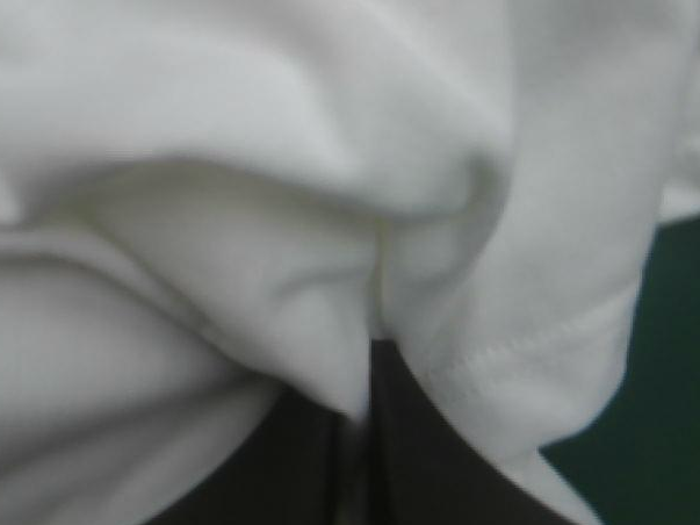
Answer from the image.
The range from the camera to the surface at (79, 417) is 8.9 centimetres.
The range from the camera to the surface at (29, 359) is 8.8 centimetres.
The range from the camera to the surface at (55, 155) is 8.8 centimetres.
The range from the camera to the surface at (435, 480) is 7.1 centimetres.
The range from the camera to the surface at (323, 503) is 6.8 centimetres.
